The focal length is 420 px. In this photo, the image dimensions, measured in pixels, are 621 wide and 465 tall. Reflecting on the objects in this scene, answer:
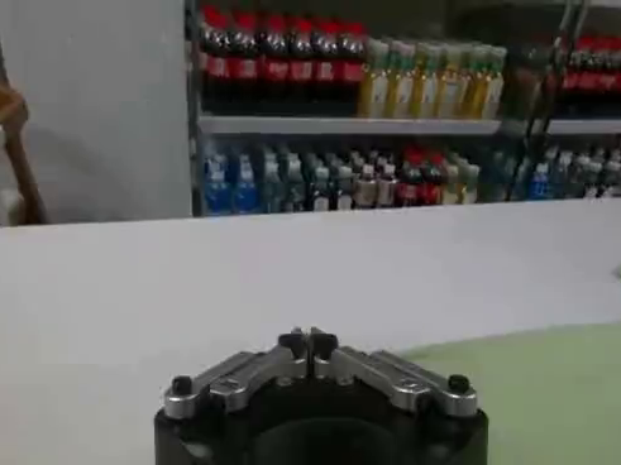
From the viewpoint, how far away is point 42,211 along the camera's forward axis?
3.784 ft

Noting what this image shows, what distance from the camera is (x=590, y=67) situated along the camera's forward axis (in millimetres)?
1330

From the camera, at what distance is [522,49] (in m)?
1.21

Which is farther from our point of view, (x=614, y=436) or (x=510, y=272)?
(x=510, y=272)

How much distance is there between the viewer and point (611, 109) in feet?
4.72

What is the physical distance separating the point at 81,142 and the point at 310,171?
91.7 centimetres

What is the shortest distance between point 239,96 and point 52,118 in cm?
84.5

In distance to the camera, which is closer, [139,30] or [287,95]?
[287,95]

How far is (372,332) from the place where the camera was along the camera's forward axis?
276 mm

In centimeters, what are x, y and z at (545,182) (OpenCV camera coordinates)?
(77.9, -16.6, 144.1)

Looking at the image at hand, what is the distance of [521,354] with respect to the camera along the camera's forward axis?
0.27 meters

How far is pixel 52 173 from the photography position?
5.086 feet

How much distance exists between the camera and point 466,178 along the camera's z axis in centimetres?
137.5

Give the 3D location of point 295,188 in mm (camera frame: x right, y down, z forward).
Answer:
(-47, -126, 1213)

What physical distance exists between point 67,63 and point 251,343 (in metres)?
1.54

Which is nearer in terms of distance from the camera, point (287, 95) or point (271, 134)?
point (287, 95)

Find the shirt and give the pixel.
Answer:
[584, 379]

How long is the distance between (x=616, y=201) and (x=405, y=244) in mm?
332
